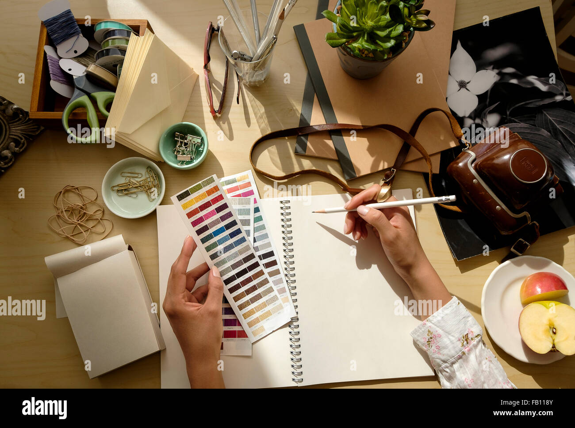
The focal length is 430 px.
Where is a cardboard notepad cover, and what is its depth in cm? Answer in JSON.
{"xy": [111, 312], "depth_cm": 54.7}
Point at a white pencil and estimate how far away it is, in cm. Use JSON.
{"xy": [394, 204], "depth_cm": 53.8}
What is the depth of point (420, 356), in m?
0.560
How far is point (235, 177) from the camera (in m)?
0.588
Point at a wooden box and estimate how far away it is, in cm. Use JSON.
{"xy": [41, 84], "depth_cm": 54.9}
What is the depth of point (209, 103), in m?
0.594
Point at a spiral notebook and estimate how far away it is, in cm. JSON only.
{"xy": [321, 300], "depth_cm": 57.4}
